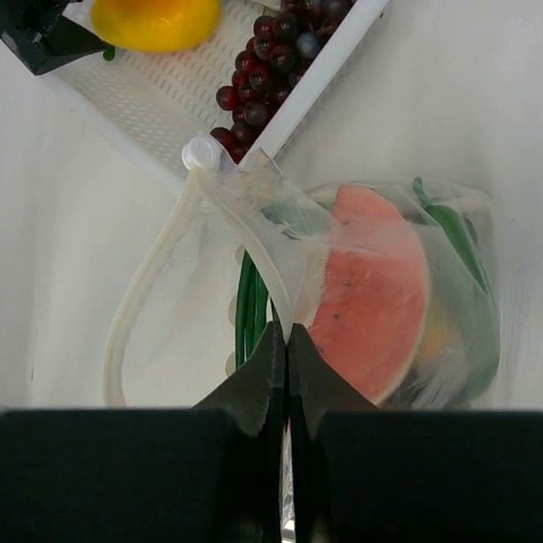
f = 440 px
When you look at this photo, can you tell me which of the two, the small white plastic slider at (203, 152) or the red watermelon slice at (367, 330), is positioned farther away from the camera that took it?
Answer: the red watermelon slice
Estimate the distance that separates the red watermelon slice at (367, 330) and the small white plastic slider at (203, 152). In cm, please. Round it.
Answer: 12 centimeters
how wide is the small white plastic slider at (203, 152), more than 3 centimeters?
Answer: no
